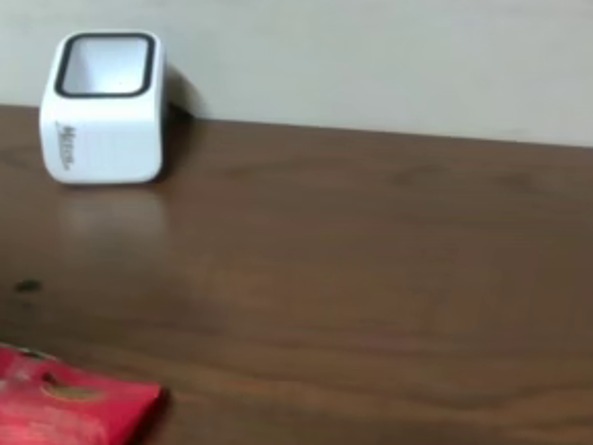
**Question:** Could you tell me the width of the white barcode scanner at x=101, y=108?
**Answer:** ~8.6 centimetres

**Question:** Compute the norm of the vector from the red packet at x=60, y=413 to the white barcode scanner at x=101, y=108.
**Answer:** ~26.6 centimetres

**Question:** Give the depth of the white barcode scanner at x=101, y=108 relative to the camera.
**Answer:** ~47.9 centimetres

